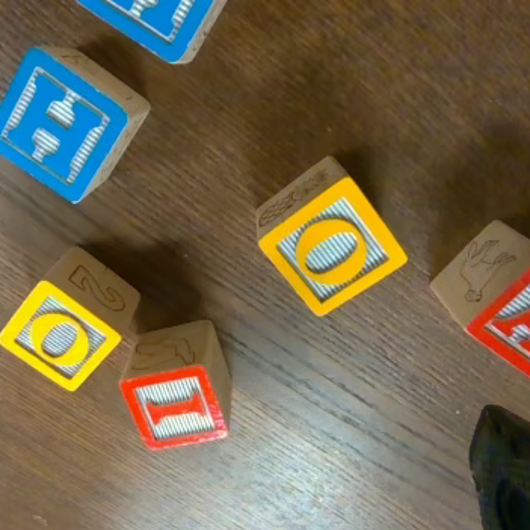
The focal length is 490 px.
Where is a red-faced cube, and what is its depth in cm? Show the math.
Position in the image: (177, 382)
Endpoints: (164, 330), (188, 442)
Size in the image = √((188 - 164)² + (442 - 330)²) = 115 px
Actual size ≈ 3.9 cm
Depth = focal length · actual size / size in the image = 490 · 3.9 / 115 = 16.6 cm
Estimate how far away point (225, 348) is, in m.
0.18
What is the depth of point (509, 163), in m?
0.15
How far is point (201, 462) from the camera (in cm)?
20.8
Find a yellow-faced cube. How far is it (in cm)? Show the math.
Position in the image: (328, 243)
Endpoints: (281, 273), (370, 206)
Size in the image = √((370 - 281)² + (273 - 206)²) = 111 px
Actual size ≈ 2.9 cm
Depth = focal length · actual size / size in the image = 490 · 2.9 / 111 = 12.8 cm
